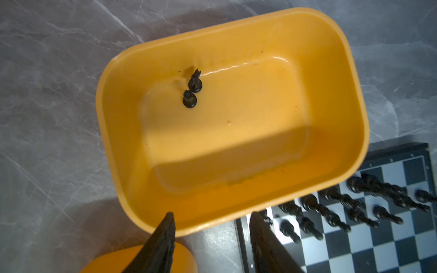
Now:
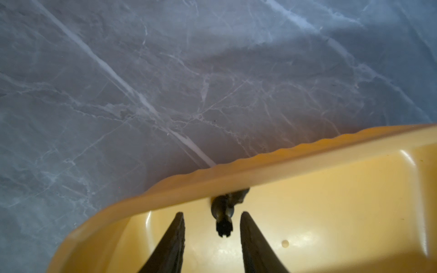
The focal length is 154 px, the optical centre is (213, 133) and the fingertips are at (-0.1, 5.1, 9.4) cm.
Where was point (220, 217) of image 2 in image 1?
[187, 91]
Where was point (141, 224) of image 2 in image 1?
[140, 113]
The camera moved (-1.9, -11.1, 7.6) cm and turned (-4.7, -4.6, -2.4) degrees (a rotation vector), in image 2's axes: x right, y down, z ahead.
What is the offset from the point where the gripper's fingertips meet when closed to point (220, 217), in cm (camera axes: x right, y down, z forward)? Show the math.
In image 1: (187, 91)
Lens distortion: small
Corrected for the turn = (187, 91) rotated by (4.7, 4.6, 2.4) degrees = (201, 77)
Disparity in y = 77 - 217 = -140 px
Pixels from centre = 77 - 133 = -56 px
Depth = (focal length × move down - pixels from centre × move ahead) / disparity = (154 × (-11.1) - (-56) × 7.6) / (-140) = (-1709.4 - (-425.6)) / (-140) = -1283.8 / (-140) = 9.2 cm
Right of the camera ≈ 0.4 cm
Down from the camera ≈ 4.7 cm
Offset = (right, down, depth) - fingertips = (0.4, 4.7, 9.2) - (-0.1, 5.1, 9.4) = (0.5, -0.4, -0.2) cm
Between the fingers? yes
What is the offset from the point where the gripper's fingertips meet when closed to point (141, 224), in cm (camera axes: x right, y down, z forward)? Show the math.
In image 1: (140, 113)
Lens distortion: small
Corrected for the turn = (140, 113) rotated by (4.7, 4.6, 2.4) degrees = (155, 98)
Disparity in y = 98 - 224 = -126 px
Pixels from centre = 98 - 133 = -35 px
Depth = (focal length × move down - pixels from centre × move ahead) / disparity = (154 × (-11.1) - (-35) × 7.6) / (-126) = (-1709.4 - (-266)) / (-126) = -1443.4 / (-126) = 11.5 cm
Right of the camera ≈ -5.4 cm
Down from the camera ≈ 6.4 cm
Offset = (right, down, depth) - fingertips = (-5.4, 6.4, 11.5) - (-0.1, 5.1, 9.4) = (-5.3, 1.3, 2.1) cm
Between the fingers? no
